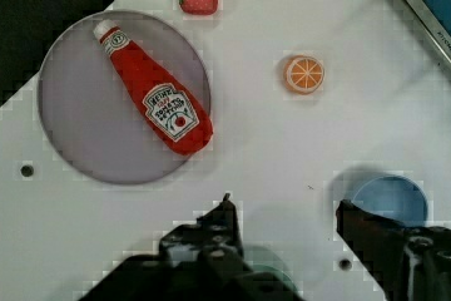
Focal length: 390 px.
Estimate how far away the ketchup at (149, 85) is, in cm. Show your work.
Physical size ~ 6.3 cm
Edge pixels: (131, 100), (168, 71)
Apparent size = sqrt((168 - 131)**2 + (100 - 71)**2) = 47 px
Distance from the camera = focal length * physical size / apparent size = 390 * 6.3 / 47 = 52.3 cm
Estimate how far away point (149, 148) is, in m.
0.56
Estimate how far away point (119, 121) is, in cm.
55.8
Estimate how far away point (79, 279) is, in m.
0.56
